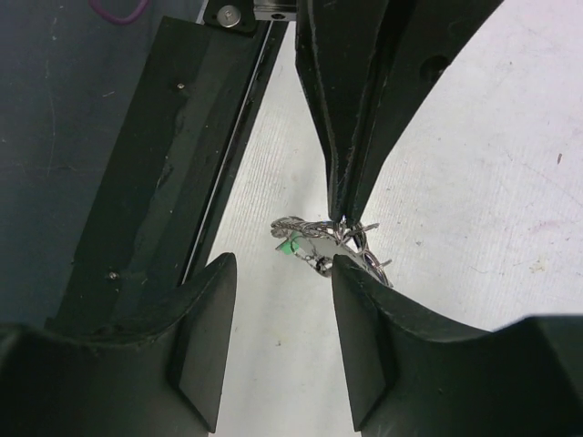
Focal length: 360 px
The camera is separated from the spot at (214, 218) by 421 millimetres.
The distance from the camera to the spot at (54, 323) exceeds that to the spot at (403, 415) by 348 millimetres.
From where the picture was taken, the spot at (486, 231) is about 393 millimetres away.
